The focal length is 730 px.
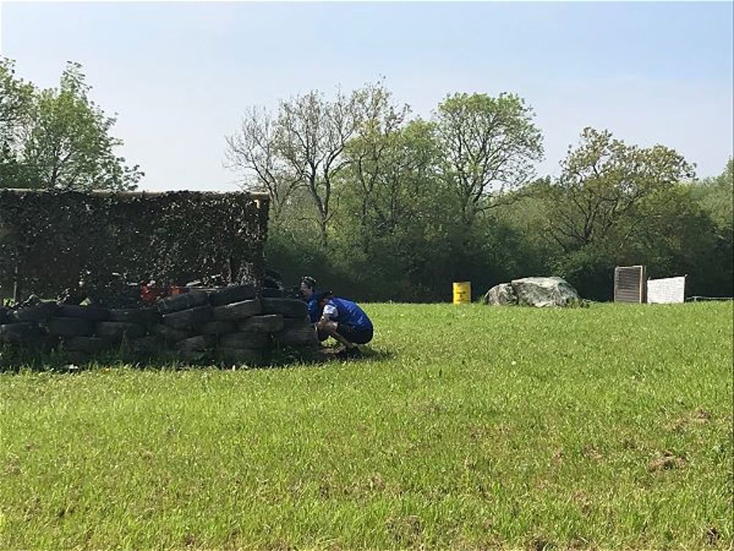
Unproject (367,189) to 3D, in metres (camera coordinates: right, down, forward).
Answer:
(0.01, -1.64, 13.84)

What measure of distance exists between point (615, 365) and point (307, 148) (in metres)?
5.26

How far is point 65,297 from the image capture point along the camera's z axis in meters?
10.5

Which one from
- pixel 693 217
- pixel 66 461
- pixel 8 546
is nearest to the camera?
pixel 8 546

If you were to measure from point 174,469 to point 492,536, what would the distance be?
2.20 meters

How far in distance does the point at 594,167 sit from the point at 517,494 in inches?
1075

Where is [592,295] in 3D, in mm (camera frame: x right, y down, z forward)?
(7849, 702, 25328)

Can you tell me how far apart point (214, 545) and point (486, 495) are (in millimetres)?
1962

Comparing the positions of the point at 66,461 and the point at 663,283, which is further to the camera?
the point at 663,283

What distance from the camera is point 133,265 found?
35.6 ft

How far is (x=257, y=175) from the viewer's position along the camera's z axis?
36.0 ft

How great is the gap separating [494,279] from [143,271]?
14.3 metres

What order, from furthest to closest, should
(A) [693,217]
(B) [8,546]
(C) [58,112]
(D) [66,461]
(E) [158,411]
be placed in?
(A) [693,217], (C) [58,112], (E) [158,411], (D) [66,461], (B) [8,546]

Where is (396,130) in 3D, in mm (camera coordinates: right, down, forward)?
(692, -3374, 16953)

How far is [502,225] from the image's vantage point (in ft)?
72.6

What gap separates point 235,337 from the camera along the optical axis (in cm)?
1004

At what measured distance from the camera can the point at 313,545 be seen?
3.99 metres

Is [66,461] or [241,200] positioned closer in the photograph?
[66,461]

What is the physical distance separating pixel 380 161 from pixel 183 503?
11.1 m

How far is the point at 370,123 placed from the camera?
14008mm

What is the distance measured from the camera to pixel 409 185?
16.4m

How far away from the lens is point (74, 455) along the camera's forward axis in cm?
523

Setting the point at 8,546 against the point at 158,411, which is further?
the point at 158,411
